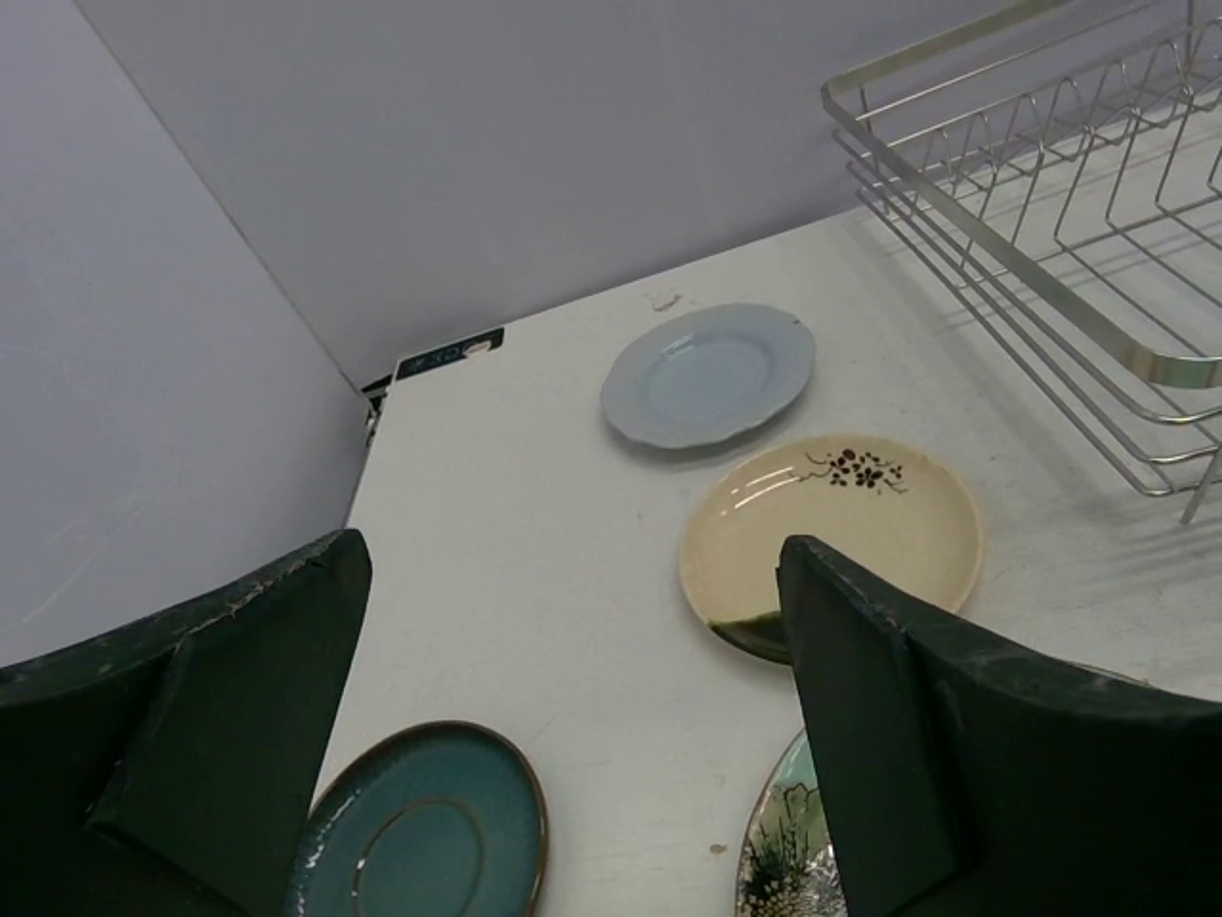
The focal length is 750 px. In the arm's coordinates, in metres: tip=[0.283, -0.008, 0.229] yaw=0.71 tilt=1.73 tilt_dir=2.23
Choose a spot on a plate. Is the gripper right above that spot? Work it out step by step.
Plate: pixel (718, 371)
Where the gripper would land: below the picture
Gap right in the picture ≈ 0.021 m
Gap up in the picture ≈ 0.339 m
Picture right, in the arm's axes = (cos(yaw), sin(yaw)) = (cos(0.71), sin(0.71)) = (0.758, 0.652)
Picture up, in the arm's axes = (-sin(yaw), cos(yaw)) = (-0.652, 0.758)
Move = gap right × picture right + gap up × picture up = 0.021 × (0.758, 0.652) + 0.339 × (-0.652, 0.758) = (-0.205, 0.271) m
New position = tip + move = (0.283, -0.008) + (-0.205, 0.271) = (0.078, 0.263) m
Length of the move = √((-0.205)² + 0.271²) = 0.340 m
Lined up (within 0.02 m)? 0.340 ≥ 0.02, so no
